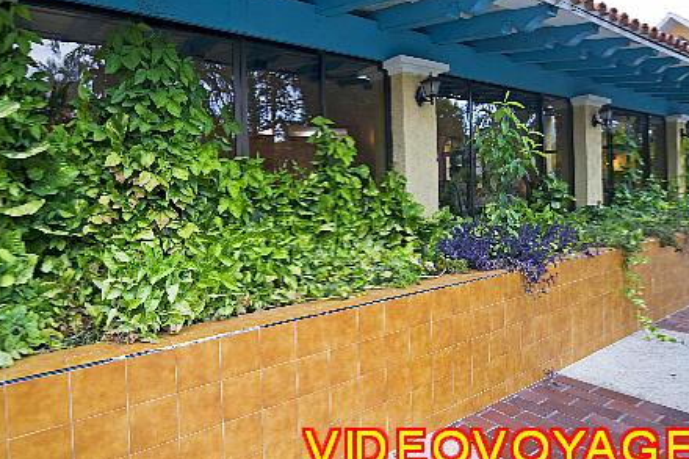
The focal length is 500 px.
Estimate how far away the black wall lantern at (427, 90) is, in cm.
453.1
